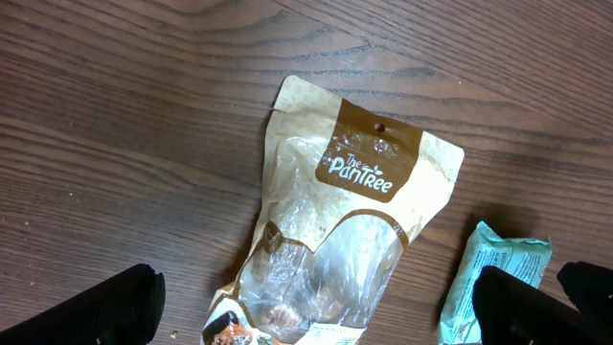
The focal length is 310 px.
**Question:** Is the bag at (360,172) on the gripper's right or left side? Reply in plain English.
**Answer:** From the hand's current position, the bag at (360,172) is to the right.

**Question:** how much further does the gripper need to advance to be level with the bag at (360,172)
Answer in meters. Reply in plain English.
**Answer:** The approach-axis offset between the TCP and the bag at (360,172) is 0.132 meters.

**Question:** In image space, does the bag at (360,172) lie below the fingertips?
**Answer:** No.

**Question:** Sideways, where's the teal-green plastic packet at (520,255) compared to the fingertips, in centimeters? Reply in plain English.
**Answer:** The lateral offset of the teal-green plastic packet at (520,255) from the gripper fingertips is 17.5 centimeters right.

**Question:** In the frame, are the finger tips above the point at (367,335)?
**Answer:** Yes.

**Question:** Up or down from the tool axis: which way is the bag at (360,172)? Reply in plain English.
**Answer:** To aim directly at the bag at (360,172), the end effector must shift, in its own frame, down.

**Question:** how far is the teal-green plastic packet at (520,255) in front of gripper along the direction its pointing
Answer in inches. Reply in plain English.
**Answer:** The gripper's remaining advance to be level with the teal-green plastic packet at (520,255) is 5.0 inches.

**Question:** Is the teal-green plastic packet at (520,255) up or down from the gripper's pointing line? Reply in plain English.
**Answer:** In the tool frame, pointing straight at the teal-green plastic packet at (520,255) requires the gripper to move down.

